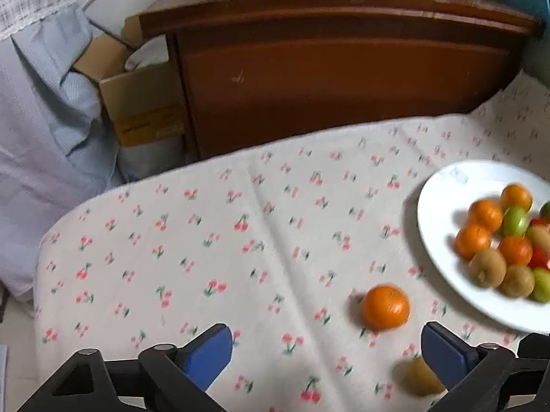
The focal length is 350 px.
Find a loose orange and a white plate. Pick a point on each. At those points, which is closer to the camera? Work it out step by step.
Loose orange: pixel (385, 307), depth ≈ 23.0 cm
White plate: pixel (444, 200), depth ≈ 31.9 cm
Comparison: 23.0 < 31.9
Closer: loose orange
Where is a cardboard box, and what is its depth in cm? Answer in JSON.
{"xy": [143, 106], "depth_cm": 45.6}
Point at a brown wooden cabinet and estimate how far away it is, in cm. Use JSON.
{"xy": [340, 65], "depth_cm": 36.8}
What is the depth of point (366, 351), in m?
0.23
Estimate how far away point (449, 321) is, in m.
0.25
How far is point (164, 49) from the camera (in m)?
0.50
